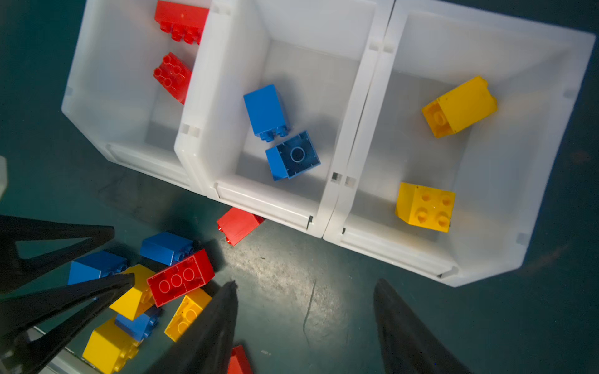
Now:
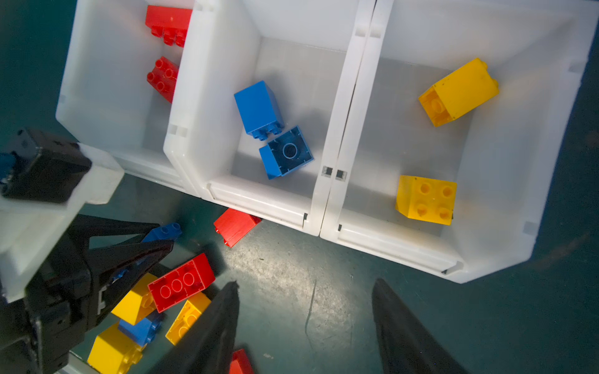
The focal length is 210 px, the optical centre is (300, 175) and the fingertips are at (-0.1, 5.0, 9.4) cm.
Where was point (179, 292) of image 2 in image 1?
[178, 287]
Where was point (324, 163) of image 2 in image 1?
[334, 169]
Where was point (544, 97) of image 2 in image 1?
[540, 118]
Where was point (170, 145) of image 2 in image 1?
[181, 144]
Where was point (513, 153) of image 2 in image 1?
[510, 168]
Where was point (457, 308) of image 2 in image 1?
[449, 310]
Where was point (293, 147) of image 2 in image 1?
[301, 151]
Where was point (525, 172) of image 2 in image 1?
[520, 186]
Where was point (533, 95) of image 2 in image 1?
[530, 116]
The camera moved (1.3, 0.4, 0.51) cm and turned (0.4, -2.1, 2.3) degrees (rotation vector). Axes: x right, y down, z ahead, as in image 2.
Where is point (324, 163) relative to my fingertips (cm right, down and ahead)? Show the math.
Same point in image 1: (334, 169)
Lens distortion: small
Corrected for the turn = (334, 169) rotated by (-0.4, 2.1, -2.3) degrees = (342, 169)
Parallax in x = 342 − 324 = 18 px
Pixels from centre = 342 − 300 = 42 px
Depth = (focal length × move right − pixels from centre × move ahead) / parallax = (210 × 1.3 − 42 × 0.51) / 18 = (273 − 21.42) / 18 = 251.58 / 18 = 14.0 cm
Right of the camera = (x − centre x) × depth / focal length = (324 − 300) × 14.0 / 210 = 1.6 cm
Down from the camera = (y − centre y) × depth / focal length = (163 − 175) × 14.0 / 210 = -0.8 cm
From the fingertips = (right, down, depth) − fingertips = (1.6, -0.8, 14.0) − (-0.1, 5.0, 9.4) = (1.7, -5.8, 4.6) cm
Between the fingers? no
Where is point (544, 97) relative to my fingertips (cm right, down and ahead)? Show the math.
Same point in image 1: (540, 118)
Lens distortion: small
Corrected for the turn = (540, 118) rotated by (-0.4, 2.1, -2.3) degrees = (555, 107)
Parallax in x = 555 − 544 = 11 px
Pixels from centre = 555 − 300 = 255 px
Depth = (focal length × move right − pixels from centre × move ahead) / parallax = (210 × 1.3 − 255 × 0.51) / 11 = (273 − 130.05) / 11 = 142.95 / 11 = 13.0 cm
Right of the camera ≈ 15.2 cm
Down from the camera ≈ -4.5 cm
From the fingertips = (right, down, depth) − fingertips = (15.2, -4.5, 13.0) − (-0.1, 5.0, 9.4) = (15.3, -9.5, 3.6) cm
Between the fingers? no
